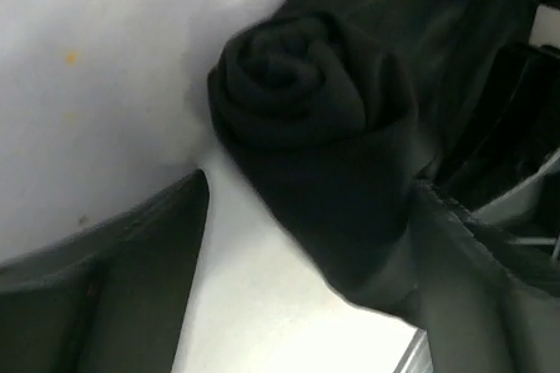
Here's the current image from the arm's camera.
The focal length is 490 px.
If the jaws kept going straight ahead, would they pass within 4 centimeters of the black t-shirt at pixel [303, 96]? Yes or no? yes
